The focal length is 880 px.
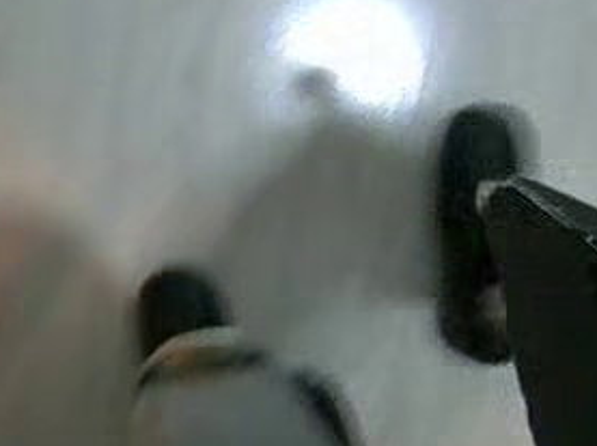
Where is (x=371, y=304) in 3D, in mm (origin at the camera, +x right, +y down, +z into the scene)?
(52, 59, 679)

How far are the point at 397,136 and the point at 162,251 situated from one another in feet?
0.628

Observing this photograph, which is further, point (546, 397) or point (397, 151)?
point (397, 151)

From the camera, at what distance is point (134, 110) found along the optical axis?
0.623m

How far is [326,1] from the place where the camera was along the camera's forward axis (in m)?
0.633

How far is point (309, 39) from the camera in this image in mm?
637

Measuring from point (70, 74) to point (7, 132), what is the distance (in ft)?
0.202

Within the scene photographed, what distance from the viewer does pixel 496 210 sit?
0.117 m

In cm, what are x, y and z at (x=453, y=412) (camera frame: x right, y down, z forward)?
(11.2, 13.8, 69.7)

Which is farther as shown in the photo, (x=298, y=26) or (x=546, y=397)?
(x=298, y=26)

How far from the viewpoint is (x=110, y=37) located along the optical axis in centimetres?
61.0

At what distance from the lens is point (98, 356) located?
0.651 m

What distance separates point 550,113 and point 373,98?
12.9 cm

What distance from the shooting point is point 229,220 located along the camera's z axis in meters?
0.652

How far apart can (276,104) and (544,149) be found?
0.198 meters

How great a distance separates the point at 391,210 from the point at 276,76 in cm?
13.0

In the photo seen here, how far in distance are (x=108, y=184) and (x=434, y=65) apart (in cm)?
25.2

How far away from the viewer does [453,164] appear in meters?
0.670

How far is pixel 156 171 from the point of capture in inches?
24.94

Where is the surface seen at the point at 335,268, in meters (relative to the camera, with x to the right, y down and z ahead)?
(0.025, 0.032, 0.671)
